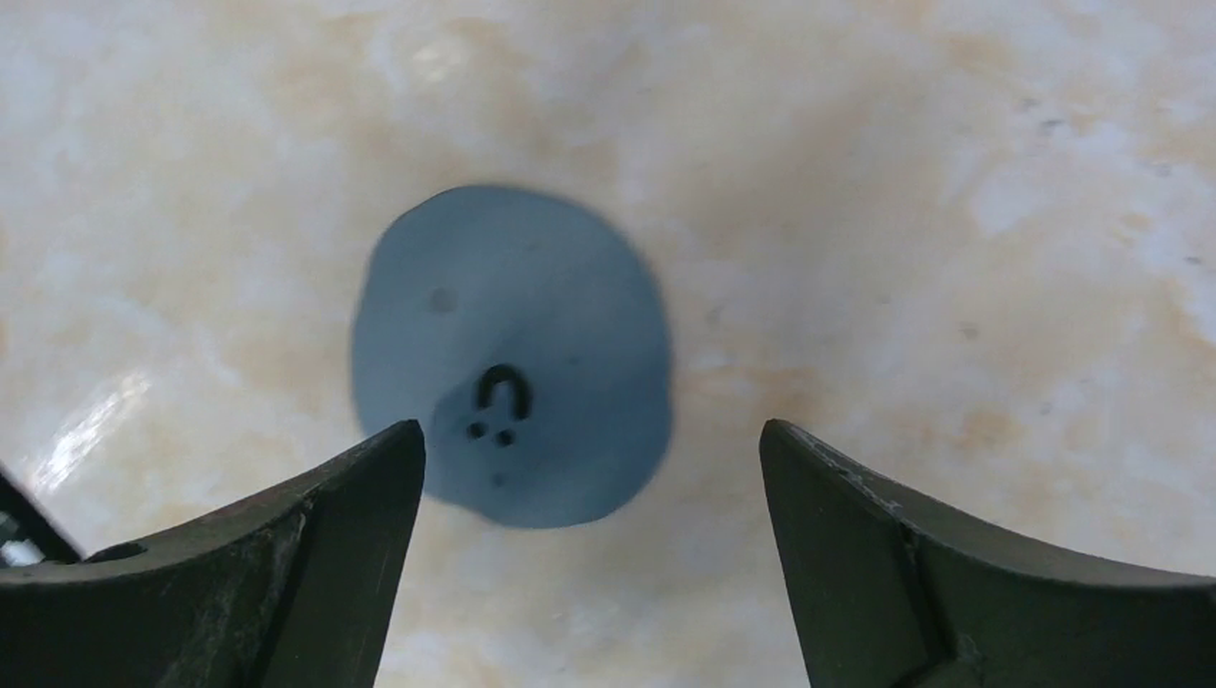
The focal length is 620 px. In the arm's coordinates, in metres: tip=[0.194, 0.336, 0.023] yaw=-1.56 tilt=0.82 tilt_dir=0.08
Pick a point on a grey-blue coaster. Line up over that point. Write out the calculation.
Grey-blue coaster: pixel (512, 347)
Spot straight below the gripper: (595, 427)
Offset right in the picture: about -0.021 m
Offset up in the picture: about 0.019 m
Picture right, in the arm's axes = (cos(yaw), sin(yaw)) = (cos(-1.56), sin(-1.56)) = (0.011, -1.000)
Picture up, in the arm's axes = (-sin(yaw), cos(yaw)) = (1.000, 0.011)
Move = offset right * picture right + offset up * picture up = -0.021 * (0.011, -1.000) + 0.019 * (1.000, 0.011) = (0.019, 0.021) m
Target = tip + move = (0.194, 0.336) + (0.019, 0.021) = (0.213, 0.357) m
Distance to move = sqrt(0.019^2 + 0.021^2) = 0.028 m
Already lined up (within 0.02 m)? 0.028 >= 0.02, so no
